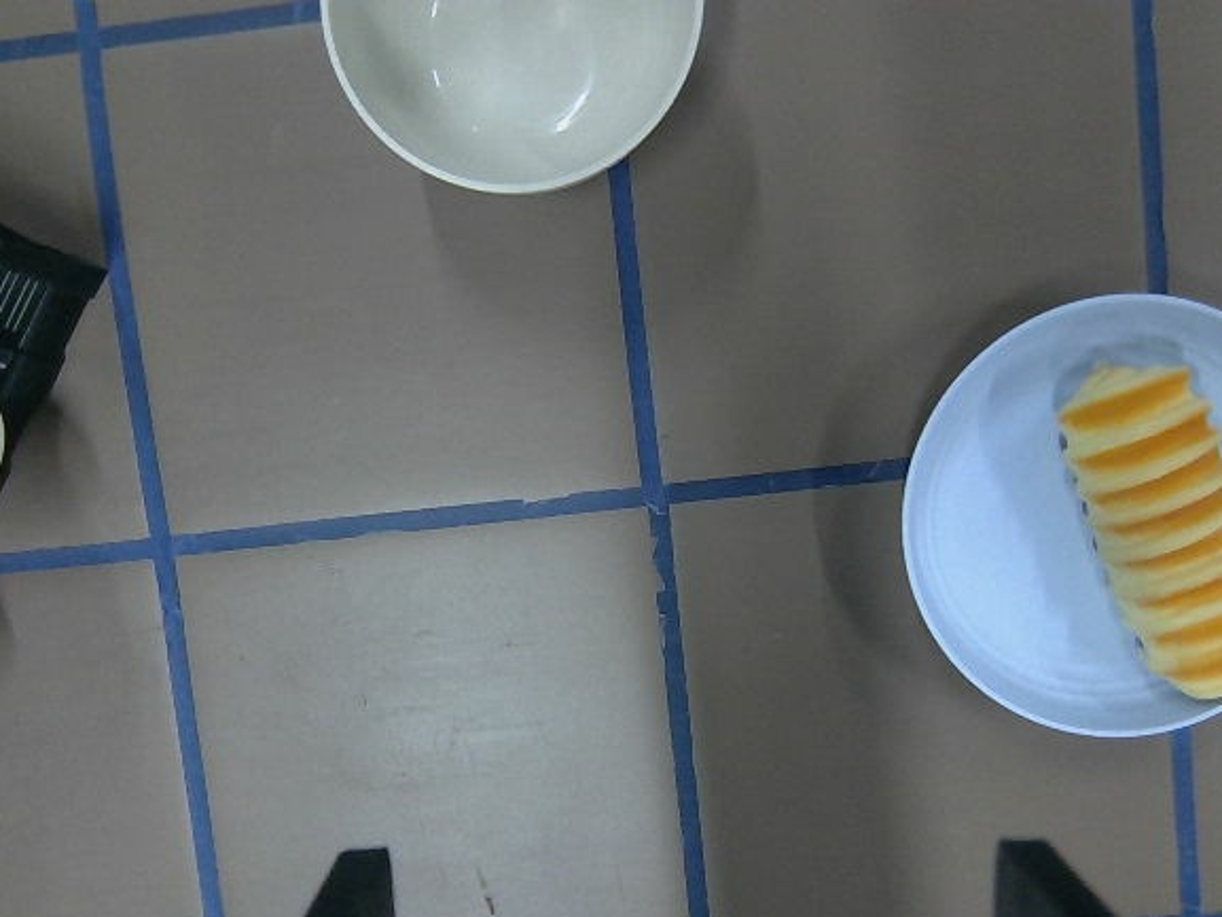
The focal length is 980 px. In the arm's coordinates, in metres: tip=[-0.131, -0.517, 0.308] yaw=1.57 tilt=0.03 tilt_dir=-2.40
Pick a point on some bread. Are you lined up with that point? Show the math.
Bread: at (1174, 532)
Where the gripper would land: (652, 578)
Error right in the picture ≈ 0.225 m
Error up in the picture ≈ 0.024 m
Picture right, in the arm's axes = (cos(yaw), sin(yaw)) = (cos(1.57), sin(1.57)) = (0.001, 1.000)
Picture up, in the arm's axes = (-sin(yaw), cos(yaw)) = (-1.000, 0.001)
Move = error right * picture right + error up * picture up = 0.225 * (0.001, 1.000) + 0.024 * (-1.000, 0.001) = (-0.024, 0.225) m
New position = tip + move = (-0.131, -0.517) + (-0.024, 0.225) = (-0.155, -0.292) m
Length of the move = sqrt((-0.024)^2 + 0.225^2) = 0.226 m
Lined up (within 0.02 m)? 0.226 >= 0.02, so no
